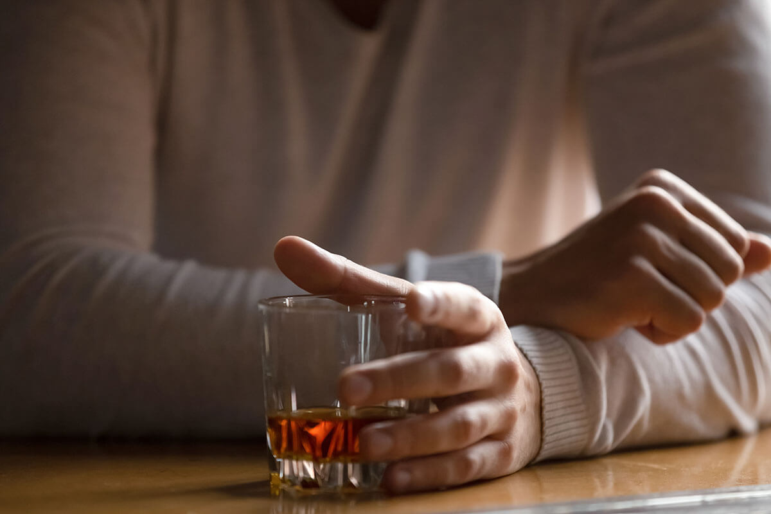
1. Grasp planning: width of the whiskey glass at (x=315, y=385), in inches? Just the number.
2.9
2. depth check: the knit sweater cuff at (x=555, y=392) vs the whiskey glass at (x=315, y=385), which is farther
knit sweater cuff
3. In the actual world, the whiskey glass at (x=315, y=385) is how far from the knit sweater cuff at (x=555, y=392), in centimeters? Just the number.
15.9
